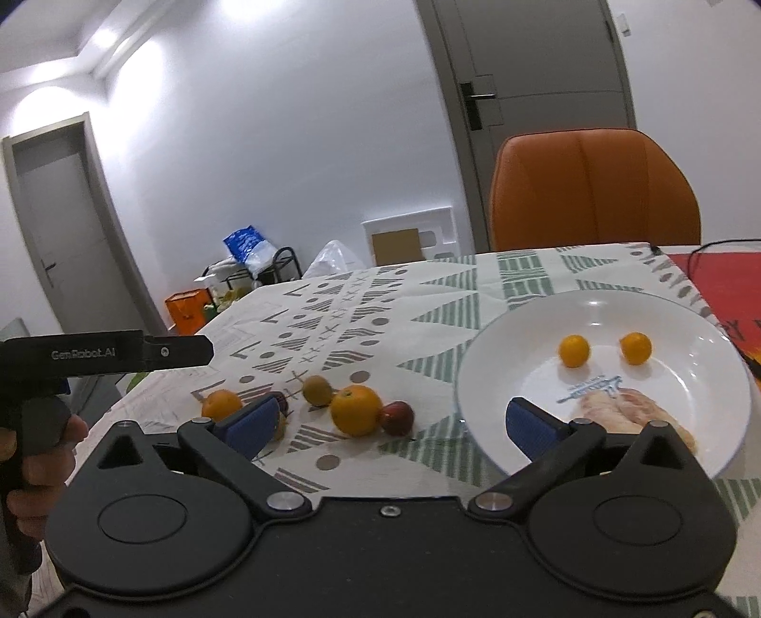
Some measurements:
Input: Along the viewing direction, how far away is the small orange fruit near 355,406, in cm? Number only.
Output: 25
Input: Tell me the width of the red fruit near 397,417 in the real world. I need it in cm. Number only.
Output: 2
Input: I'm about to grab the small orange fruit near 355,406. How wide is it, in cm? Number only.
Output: 4
